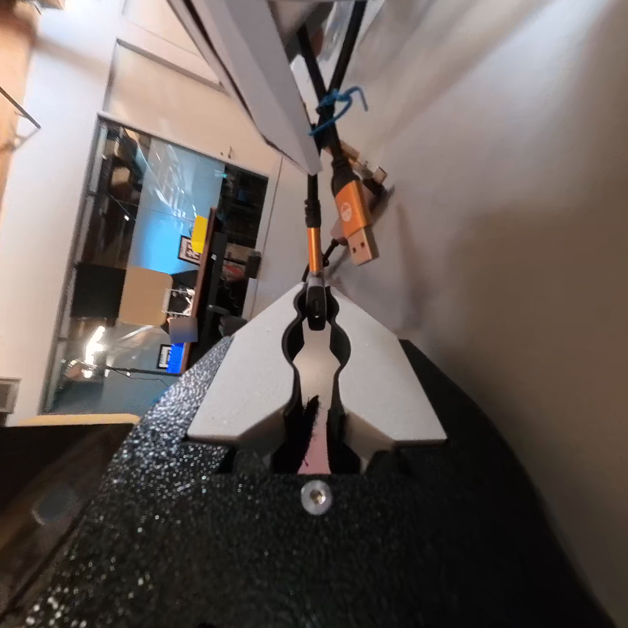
* **range to the surface at [143, 359]:** 354.8 centimetres.
* **the surface at [336, 368] observed depth:** 18.1 centimetres.
* **farther from camera (the surface at [51, 435] vs the surface at [518, 542]):** The surface at [51, 435].
* **the surface at [619, 41] depth (from camera):** 7.1 centimetres.
* **the surface at [50, 220] depth from viewpoint:** 308.4 centimetres.
* **the surface at [115, 307] z-depth:** 151.8 centimetres.
